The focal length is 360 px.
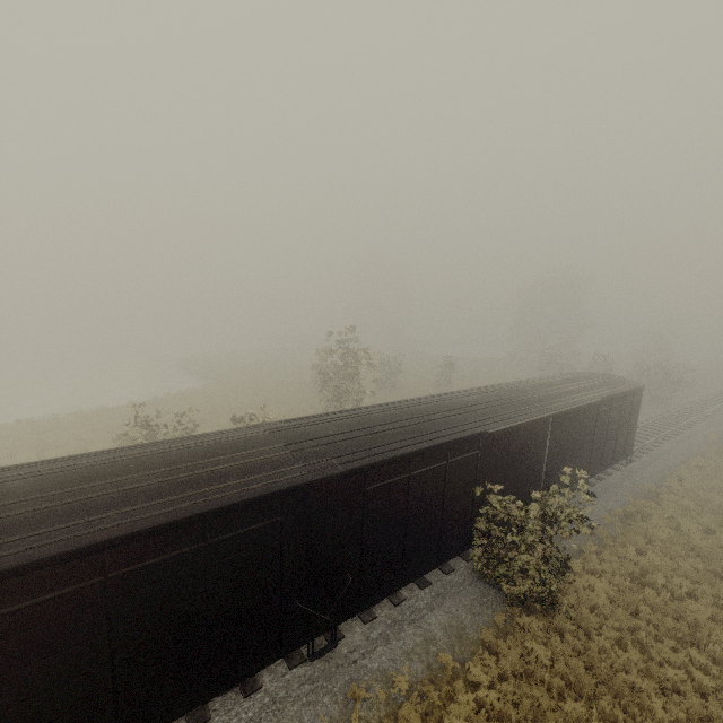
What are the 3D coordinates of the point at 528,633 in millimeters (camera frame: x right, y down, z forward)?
(4419, 7204, 9586)

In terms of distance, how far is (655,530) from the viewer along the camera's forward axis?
46.7 feet

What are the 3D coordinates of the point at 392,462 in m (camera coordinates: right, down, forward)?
(0.70, 2.26, 8.09)

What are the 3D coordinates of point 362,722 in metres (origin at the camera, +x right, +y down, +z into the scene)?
(0.01, 7.36, 7.38)

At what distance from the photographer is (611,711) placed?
801cm

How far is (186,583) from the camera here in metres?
5.80

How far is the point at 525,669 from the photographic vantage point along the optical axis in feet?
29.4

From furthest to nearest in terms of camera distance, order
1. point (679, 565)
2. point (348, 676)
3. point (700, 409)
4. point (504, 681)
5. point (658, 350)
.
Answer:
point (658, 350), point (700, 409), point (679, 565), point (504, 681), point (348, 676)

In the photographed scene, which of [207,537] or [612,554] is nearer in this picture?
[207,537]

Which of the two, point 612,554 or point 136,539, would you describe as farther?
point 612,554

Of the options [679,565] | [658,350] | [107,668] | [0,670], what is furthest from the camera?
[658,350]

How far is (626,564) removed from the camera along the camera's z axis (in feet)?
41.0

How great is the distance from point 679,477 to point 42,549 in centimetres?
2638

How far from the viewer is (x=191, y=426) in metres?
23.4

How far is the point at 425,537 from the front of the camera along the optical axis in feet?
30.6

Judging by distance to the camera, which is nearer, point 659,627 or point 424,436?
point 424,436

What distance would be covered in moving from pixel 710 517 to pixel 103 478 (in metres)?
22.8
